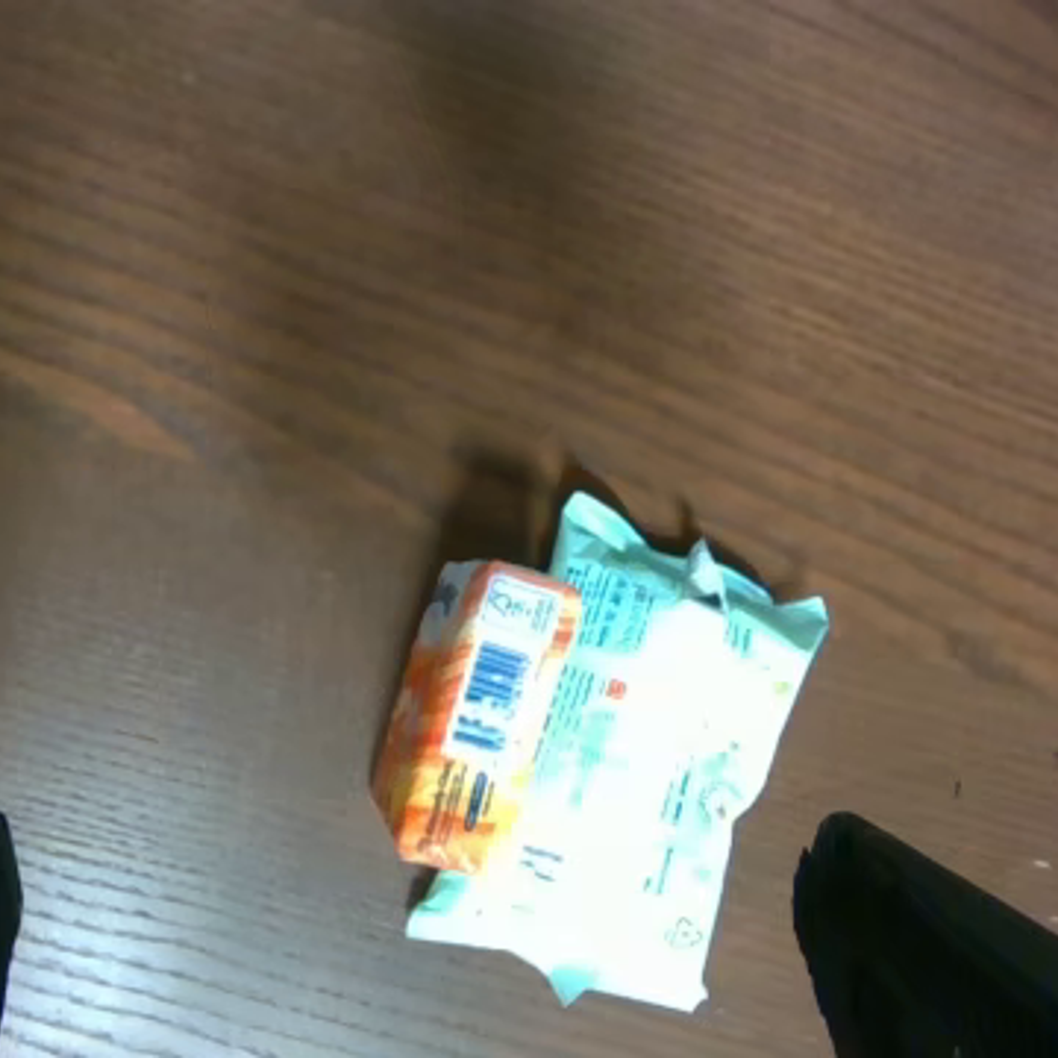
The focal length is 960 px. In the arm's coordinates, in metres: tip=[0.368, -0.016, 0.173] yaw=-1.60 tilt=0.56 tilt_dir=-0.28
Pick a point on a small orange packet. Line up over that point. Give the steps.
Small orange packet: at (501, 618)
Spot straight below the gripper: (299, 699)
Offset right in the image ≈ 0.045 m
Offset up in the image ≈ 0.023 m
Image right, in the arm's axes = (cos(yaw), sin(yaw)) = (cos(-1.60), sin(-1.60)) = (-0.029, -1.000)
Image up, in the arm's axes = (-sin(yaw), cos(yaw)) = (1.000, -0.029)
Move = offset right × image right + offset up × image up = 0.045 × (-0.029, -1.000) + 0.023 × (1.000, -0.029) = (0.022, -0.046) m
New position = tip + move = (0.368, -0.016) + (0.022, -0.046) = (0.390, -0.062) m
Distance to move = √(0.022² + (-0.046)²) = 0.051 m
Lined up already (within 0.02 m)? 0.051 ≥ 0.02, so no
